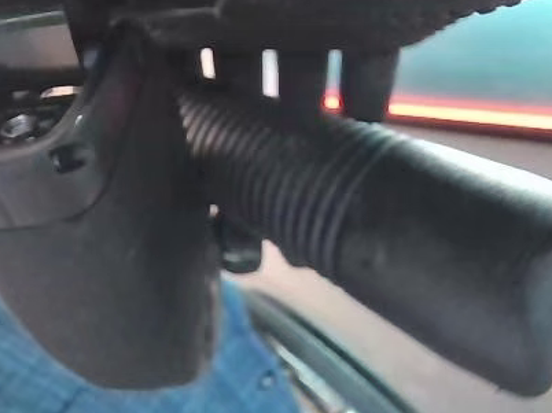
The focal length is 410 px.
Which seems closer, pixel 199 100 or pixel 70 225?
pixel 70 225

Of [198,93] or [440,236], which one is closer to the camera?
[440,236]

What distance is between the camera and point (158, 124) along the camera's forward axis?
0.068 metres

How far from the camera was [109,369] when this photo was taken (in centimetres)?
8.3

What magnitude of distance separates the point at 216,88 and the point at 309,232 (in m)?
0.042

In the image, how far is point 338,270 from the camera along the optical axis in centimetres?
7.2

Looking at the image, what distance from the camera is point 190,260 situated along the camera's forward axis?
0.081m

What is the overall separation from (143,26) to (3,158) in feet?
0.094

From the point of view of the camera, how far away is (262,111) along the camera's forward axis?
0.084 metres

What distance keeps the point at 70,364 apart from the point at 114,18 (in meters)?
0.065

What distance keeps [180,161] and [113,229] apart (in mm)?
18

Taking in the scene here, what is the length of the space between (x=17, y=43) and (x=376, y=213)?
0.059 metres

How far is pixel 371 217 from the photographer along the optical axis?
68mm

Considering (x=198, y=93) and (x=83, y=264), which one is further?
(x=198, y=93)

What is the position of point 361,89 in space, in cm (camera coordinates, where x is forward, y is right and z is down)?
(10.7, 2.2, -3.0)

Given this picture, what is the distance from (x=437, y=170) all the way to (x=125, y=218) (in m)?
0.051

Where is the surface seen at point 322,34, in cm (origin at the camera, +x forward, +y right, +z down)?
(6.7, 0.8, -2.8)

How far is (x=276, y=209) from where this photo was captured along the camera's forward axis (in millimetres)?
76

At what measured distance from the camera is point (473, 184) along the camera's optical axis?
0.066 metres

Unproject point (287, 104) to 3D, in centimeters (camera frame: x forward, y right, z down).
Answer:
(8.5, 0.2, -2.1)

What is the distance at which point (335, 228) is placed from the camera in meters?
0.071
